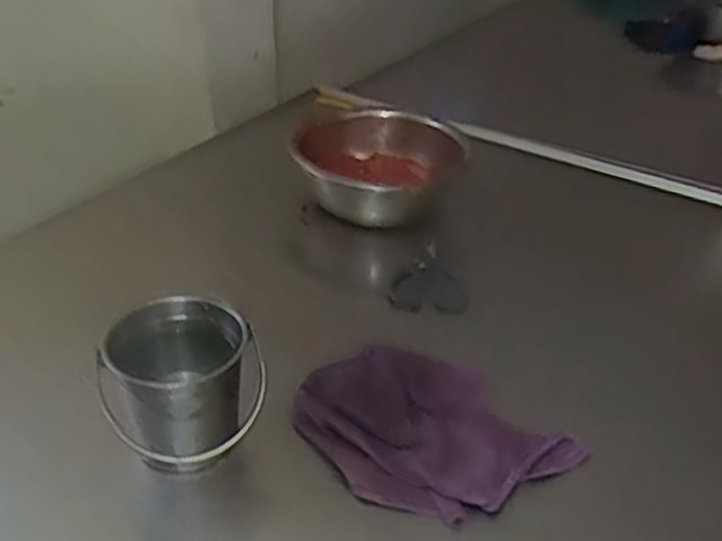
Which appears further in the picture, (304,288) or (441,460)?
(304,288)

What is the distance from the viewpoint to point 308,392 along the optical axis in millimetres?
829

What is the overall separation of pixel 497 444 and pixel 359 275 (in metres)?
0.490

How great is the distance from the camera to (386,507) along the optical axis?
0.725 meters

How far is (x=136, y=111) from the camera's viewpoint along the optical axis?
1.798 meters

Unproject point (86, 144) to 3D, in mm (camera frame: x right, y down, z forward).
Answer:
(-678, -310, 1842)

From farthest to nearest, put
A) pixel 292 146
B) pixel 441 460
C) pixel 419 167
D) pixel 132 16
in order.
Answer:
1. pixel 132 16
2. pixel 419 167
3. pixel 292 146
4. pixel 441 460

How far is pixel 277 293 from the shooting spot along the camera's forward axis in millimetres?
1307

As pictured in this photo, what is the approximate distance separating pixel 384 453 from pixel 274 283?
1.928 ft

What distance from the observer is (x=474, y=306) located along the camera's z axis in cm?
165.5

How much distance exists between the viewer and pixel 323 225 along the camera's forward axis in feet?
3.832

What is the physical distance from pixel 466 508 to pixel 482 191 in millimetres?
631

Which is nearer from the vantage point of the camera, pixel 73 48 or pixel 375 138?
pixel 375 138

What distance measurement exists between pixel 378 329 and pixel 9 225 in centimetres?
114.7

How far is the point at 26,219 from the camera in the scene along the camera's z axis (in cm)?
190.4

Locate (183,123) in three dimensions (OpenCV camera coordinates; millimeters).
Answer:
(-438, -362, 1837)

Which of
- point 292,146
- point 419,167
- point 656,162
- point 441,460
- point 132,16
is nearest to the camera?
point 441,460

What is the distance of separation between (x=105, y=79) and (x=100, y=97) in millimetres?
45

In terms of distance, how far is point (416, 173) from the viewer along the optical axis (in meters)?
1.225

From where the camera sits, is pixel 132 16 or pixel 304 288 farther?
pixel 132 16

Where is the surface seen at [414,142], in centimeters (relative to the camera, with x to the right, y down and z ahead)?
(8.6, -20.5, 119.8)

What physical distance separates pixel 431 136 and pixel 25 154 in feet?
3.746

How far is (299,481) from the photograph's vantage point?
2.472 ft
